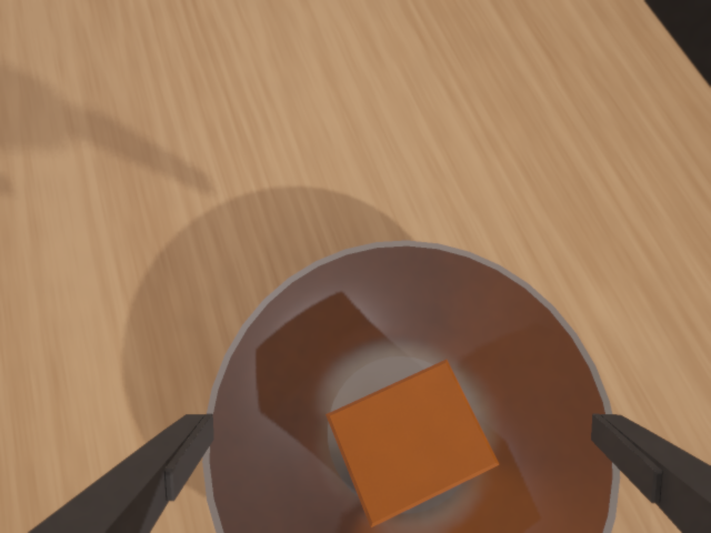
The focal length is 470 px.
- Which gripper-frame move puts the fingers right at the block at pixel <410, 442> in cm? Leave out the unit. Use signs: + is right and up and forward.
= (+0.8, -3.0, +4.8)
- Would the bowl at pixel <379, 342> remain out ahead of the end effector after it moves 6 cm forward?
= Yes
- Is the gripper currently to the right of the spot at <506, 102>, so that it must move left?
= No
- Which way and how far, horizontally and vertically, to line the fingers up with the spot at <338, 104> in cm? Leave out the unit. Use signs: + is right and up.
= (-2.9, +13.0)
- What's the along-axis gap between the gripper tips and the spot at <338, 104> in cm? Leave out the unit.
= 19.9
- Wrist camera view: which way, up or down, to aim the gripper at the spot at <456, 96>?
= up
